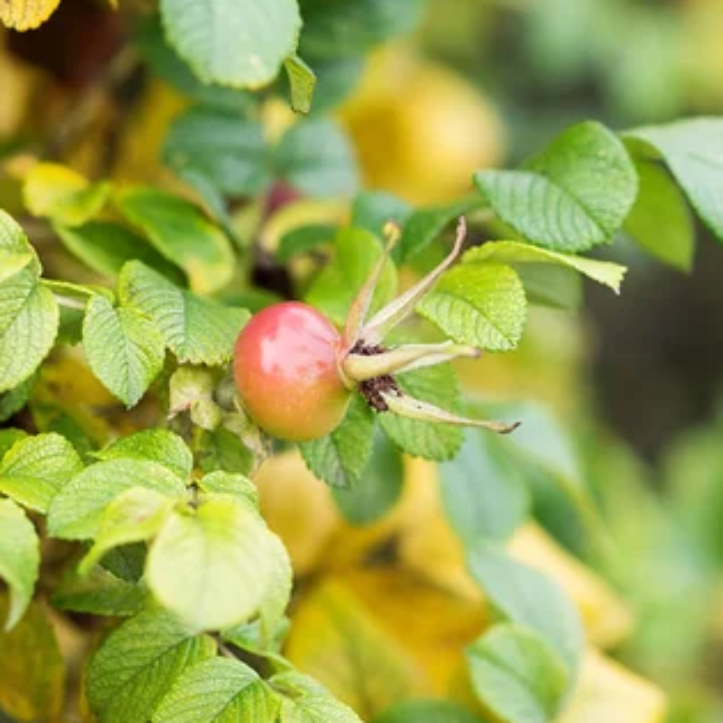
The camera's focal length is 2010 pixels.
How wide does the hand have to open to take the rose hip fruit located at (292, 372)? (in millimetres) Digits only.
22
